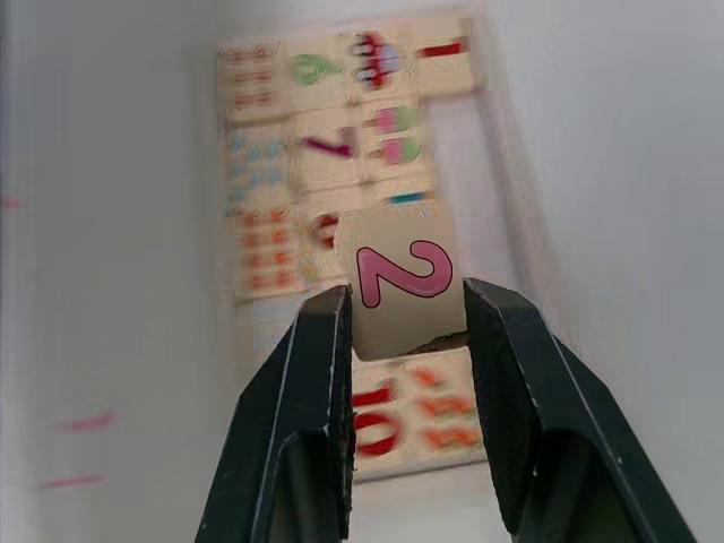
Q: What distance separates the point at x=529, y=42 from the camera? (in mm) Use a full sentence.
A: The point at x=529, y=42 appears at a camera distance of 187 millimeters.
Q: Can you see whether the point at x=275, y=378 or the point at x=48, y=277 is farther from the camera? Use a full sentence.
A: Of the point at x=275, y=378 and the point at x=48, y=277, the one sitting further away is the point at x=48, y=277.
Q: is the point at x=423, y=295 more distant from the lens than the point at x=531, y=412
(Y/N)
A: Y
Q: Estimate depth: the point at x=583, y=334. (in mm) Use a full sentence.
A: Measured from the camera, the point at x=583, y=334 is 167 millimeters away.
